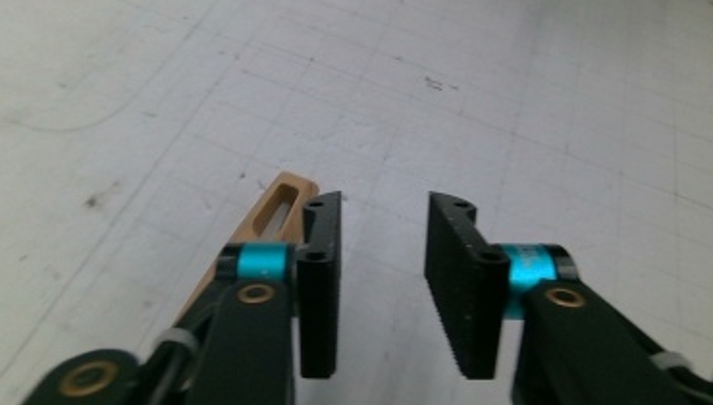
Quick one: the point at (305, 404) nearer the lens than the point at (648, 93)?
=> Yep
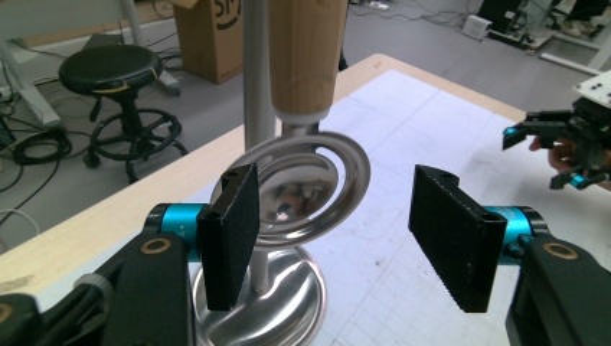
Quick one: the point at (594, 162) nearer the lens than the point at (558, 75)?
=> Yep
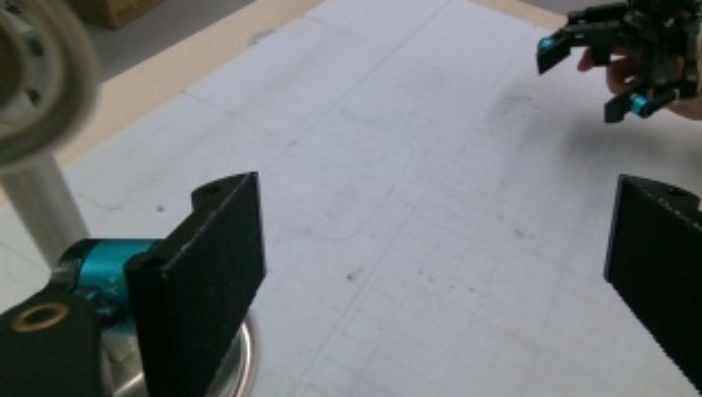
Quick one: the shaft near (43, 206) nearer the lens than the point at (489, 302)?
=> Yep
